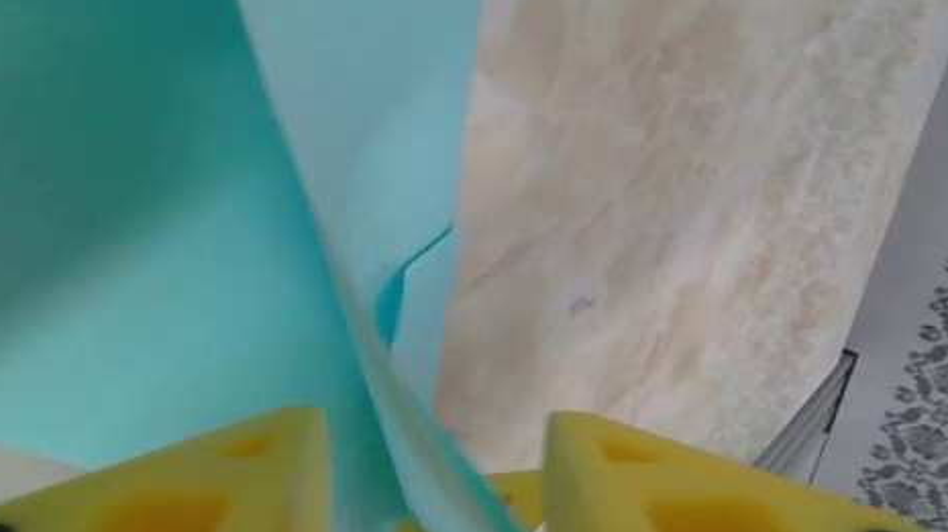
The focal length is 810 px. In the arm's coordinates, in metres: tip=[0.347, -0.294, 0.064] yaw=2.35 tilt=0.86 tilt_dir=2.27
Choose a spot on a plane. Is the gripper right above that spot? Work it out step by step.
Plane: pixel (98, 66)
Spot straight below the gripper: (214, 289)
Gap right in the image: about -0.009 m
Gap up in the image: about 0.038 m
Image right, in the arm's axes = (cos(yaw), sin(yaw)) = (cos(2.35), sin(2.35)) = (-0.703, 0.711)
Image up, in the arm's axes = (-sin(yaw), cos(yaw)) = (-0.711, -0.703)
Move = gap right * image right + gap up * image up = -0.009 * (-0.703, 0.711) + 0.038 * (-0.711, -0.703) = (-0.021, -0.033) m
Goal = tip + move = (0.347, -0.294) + (-0.021, -0.033) = (0.326, -0.327) m
Length of the move = sqrt((-0.021)^2 + (-0.033)^2) = 0.039 m
Lined up (within 0.02 m)? 0.039 >= 0.02, so no
